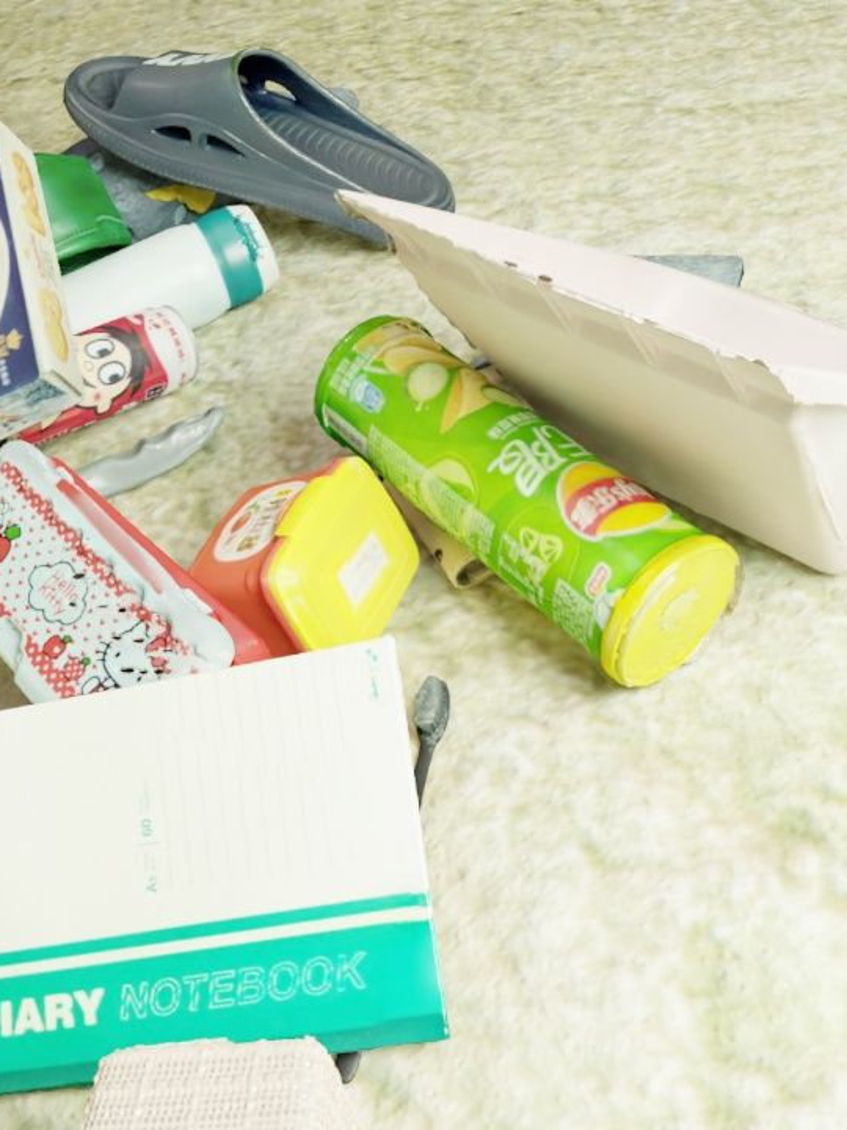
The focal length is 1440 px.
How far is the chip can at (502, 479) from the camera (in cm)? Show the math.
Edges: (325, 365), (706, 637)
True size across the line of sight ≈ 21.1 cm
Size in the image = sqrt((706 - 325)^2 + (637 - 365)^2) = 468 px
Depth = focal length * true size / size in the image = 1440 * 21.1 / 468 = 64.9 cm
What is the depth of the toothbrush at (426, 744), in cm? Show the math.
Edges: (442, 679), (342, 1082)
True size across the line of sight ≈ 16.5 cm
Size in the image = sqrt((442 - 342)^2 + (1082 - 679)^2) = 415 px
Depth = focal length * true size / size in the image = 1440 * 16.5 / 415 = 57.3 cm
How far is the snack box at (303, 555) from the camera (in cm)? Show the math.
Edges: (384, 485), (247, 627)
True size across the line of sight ≈ 9.2 cm
Size in the image = sqrt((384 - 247)^2 + (627 - 485)^2) = 197 px
Depth = focal length * true size / size in the image = 1440 * 9.2 / 197 = 67.2 cm
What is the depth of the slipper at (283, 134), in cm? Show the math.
Edges: (68, 77), (454, 193)
True size across the line of sight ≈ 26.0 cm
Size in the image = sqrt((454 - 68)^2 + (193 - 77)^2) = 403 px
Depth = focal length * true size / size in the image = 1440 * 26.0 / 403 = 92.9 cm
